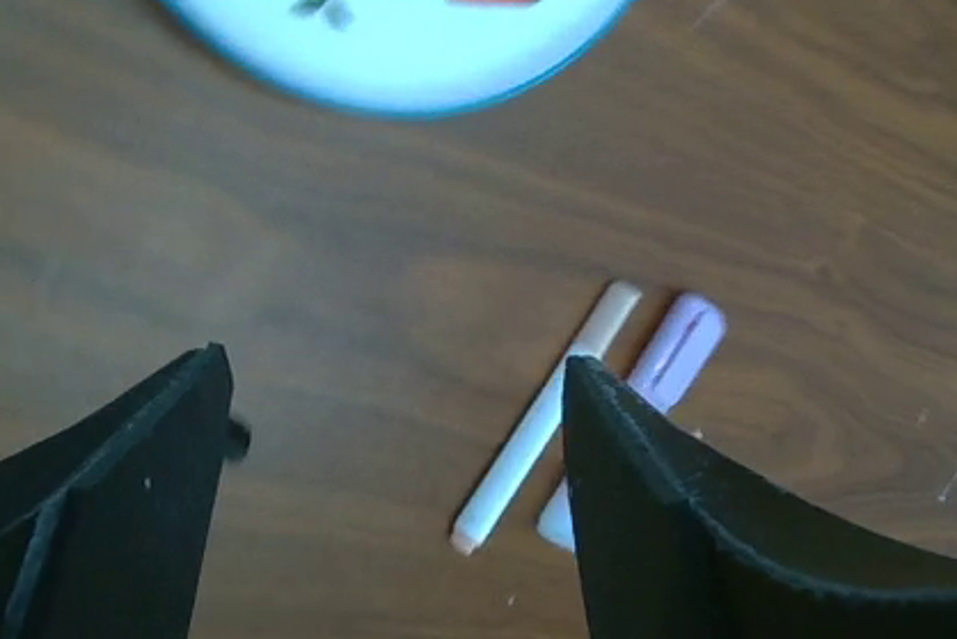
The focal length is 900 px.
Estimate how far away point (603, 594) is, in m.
0.113
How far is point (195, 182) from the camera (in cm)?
27.9
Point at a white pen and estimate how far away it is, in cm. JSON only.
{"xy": [605, 319], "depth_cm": 35.8}
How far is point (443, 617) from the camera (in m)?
0.364
